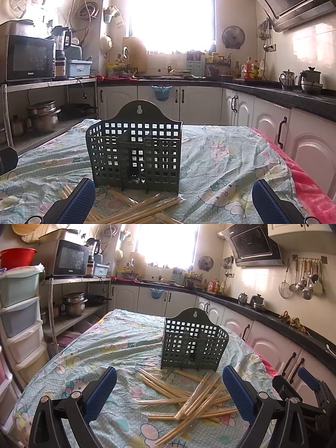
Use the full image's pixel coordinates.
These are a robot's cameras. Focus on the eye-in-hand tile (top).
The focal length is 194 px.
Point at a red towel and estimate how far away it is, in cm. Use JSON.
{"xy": [317, 197], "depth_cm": 28.9}
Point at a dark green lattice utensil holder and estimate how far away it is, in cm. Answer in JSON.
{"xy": [136, 155], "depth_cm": 33.8}
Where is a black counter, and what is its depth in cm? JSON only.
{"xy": [333, 109], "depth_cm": 35.4}
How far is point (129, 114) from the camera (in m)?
0.388
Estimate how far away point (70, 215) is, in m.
0.076
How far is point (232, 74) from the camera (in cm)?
212.7
